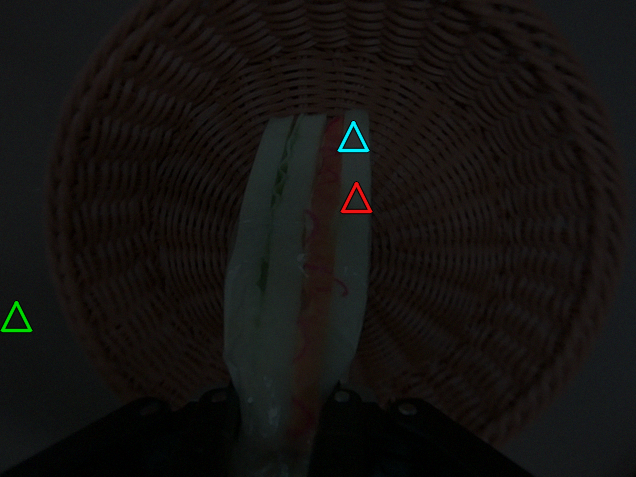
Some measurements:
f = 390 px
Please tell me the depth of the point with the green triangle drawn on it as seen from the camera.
~28 cm
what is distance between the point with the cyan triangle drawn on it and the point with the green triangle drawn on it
~27 cm
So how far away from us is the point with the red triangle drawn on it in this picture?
~16 cm
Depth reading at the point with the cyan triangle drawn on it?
~17 cm
